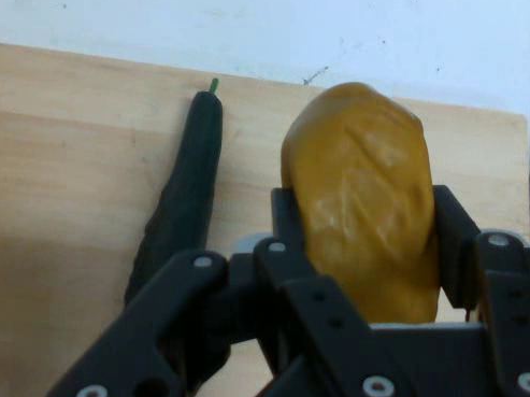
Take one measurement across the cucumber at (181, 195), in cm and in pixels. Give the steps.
Physical span ≈ 2.8 cm
Endpoints: (162, 189), (212, 205)
Span in the image = √((212 − 162)² + (205 − 189)²) = 52 px
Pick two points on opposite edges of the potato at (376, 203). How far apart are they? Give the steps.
Physical span ≈ 3.8 cm
Endpoints: (299, 210), (434, 199)
Span in the image = √((434 − 299)² + (210 − 199)²) = 135 px
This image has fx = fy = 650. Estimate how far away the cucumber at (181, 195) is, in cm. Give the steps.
Distance = focal length × physical span / span in the image = 650 × 2.8 / 52 = 35.0 cm
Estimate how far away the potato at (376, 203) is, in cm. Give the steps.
Distance = focal length × physical span / span in the image = 650 × 3.8 / 135 = 18.3 cm
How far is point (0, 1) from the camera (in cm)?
43.0
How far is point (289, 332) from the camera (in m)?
0.119
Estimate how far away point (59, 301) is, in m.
0.347
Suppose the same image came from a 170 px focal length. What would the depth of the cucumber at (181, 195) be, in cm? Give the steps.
Distance = focal length × physical span / span in the image = 170 × 2.8 / 52 = 9.2 cm
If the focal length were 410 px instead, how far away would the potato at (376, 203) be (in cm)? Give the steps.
Distance = focal length × physical span / span in the image = 410 × 3.8 / 135 = 11.5 cm
